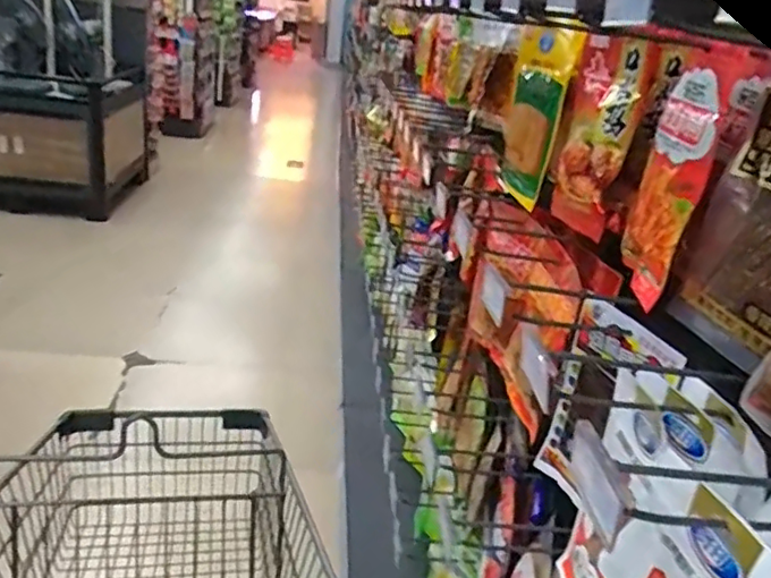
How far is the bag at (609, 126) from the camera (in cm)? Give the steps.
Endpoints: (626, 37), (571, 228)
True span ≈ 24.7 cm
Apparent span = √((626 − 571)² + (228 − 37)²) = 199 px
Focal length ≈ 650 px
Distance from the camera = focal length × true span ÷ apparent span = 650 × 24.7 ÷ 199 = 80.7 cm
